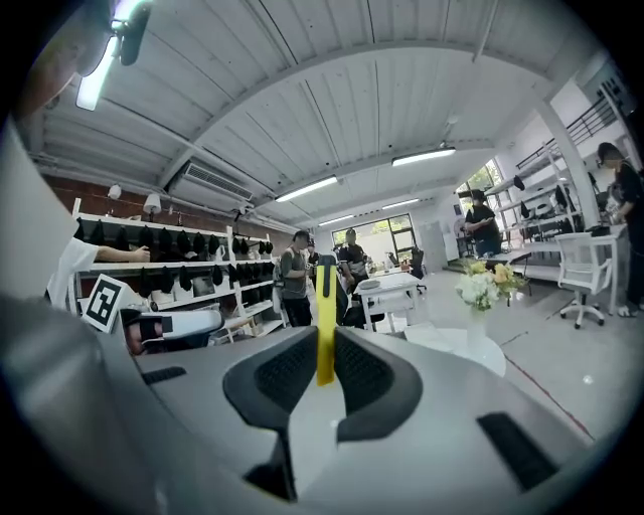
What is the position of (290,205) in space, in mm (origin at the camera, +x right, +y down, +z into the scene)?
(-965, -1268, 3919)

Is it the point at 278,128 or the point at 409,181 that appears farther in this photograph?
the point at 409,181

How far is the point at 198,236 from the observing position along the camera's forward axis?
154.0 cm

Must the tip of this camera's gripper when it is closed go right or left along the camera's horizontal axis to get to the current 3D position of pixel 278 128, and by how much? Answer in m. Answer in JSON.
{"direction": "left", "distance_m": 0.600}

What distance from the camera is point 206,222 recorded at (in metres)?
2.33

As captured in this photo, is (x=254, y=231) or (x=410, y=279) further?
(x=254, y=231)

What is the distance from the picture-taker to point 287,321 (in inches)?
115.22

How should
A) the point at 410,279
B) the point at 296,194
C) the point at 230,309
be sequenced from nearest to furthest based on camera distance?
the point at 410,279 < the point at 230,309 < the point at 296,194

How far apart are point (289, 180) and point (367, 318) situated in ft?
9.11

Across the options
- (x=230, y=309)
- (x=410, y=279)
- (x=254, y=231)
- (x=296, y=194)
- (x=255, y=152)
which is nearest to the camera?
(x=410, y=279)

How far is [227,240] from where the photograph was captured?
6.818ft

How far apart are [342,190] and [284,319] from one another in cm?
331.3

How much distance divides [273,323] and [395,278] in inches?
95.92

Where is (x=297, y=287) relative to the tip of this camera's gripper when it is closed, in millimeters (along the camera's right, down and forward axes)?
(-334, 363, 1643)

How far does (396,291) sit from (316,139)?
224.2 centimetres

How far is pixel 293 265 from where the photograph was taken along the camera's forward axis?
5.689 feet

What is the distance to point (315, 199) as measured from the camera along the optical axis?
390.3 centimetres

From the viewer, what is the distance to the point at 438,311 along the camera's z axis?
6.585 feet

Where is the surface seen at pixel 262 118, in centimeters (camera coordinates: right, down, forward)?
(-74.7, -157.4, 133.3)

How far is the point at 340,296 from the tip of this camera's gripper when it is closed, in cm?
170.5

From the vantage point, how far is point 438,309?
81.37 inches

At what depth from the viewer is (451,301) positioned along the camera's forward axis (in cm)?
215.0

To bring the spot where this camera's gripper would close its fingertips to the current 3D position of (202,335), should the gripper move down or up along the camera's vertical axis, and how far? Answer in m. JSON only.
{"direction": "down", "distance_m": 0.044}

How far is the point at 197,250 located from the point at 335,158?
2.55 m

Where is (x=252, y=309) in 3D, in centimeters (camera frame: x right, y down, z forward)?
(-125.9, 97.2, 232.5)

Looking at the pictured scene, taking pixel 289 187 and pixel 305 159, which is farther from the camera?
pixel 289 187

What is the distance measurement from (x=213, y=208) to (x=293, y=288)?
2.31 meters
